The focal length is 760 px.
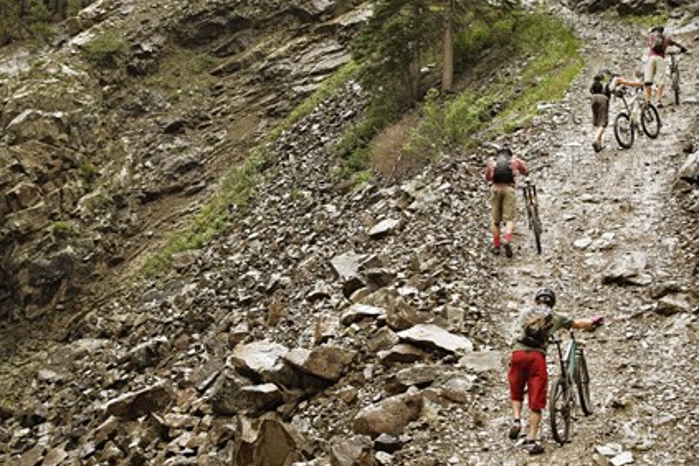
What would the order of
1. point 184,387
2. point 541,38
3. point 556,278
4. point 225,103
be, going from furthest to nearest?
point 225,103, point 541,38, point 184,387, point 556,278

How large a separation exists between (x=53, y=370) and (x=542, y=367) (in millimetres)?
21000

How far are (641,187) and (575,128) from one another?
16.9ft

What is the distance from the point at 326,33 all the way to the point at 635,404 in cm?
3218

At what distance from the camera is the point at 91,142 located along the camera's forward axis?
35.2 meters

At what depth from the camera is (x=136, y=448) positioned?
16.2 m

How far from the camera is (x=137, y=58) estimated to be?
130 feet

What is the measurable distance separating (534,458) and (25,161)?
2857cm

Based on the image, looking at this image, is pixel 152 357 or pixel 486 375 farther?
pixel 152 357

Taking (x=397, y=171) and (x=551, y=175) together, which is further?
(x=397, y=171)

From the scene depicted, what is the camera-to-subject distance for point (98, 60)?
127ft

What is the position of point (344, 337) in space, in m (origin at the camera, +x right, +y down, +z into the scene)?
(-0.08, 1.89, 13.87)

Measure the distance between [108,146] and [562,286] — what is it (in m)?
26.9

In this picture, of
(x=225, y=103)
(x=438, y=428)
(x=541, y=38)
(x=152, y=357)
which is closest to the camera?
(x=438, y=428)

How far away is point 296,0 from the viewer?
4137 cm

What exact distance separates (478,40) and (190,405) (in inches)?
834

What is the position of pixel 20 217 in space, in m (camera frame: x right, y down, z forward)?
(-13.49, -0.66, 31.70)

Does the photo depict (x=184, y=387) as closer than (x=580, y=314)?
No

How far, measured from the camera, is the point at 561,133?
21.3m

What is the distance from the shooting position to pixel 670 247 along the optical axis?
1409 cm

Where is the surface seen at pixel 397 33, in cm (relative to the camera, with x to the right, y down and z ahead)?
(179, -741, 2809)

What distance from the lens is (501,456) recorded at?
10031mm

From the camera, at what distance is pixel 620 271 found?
1366 centimetres
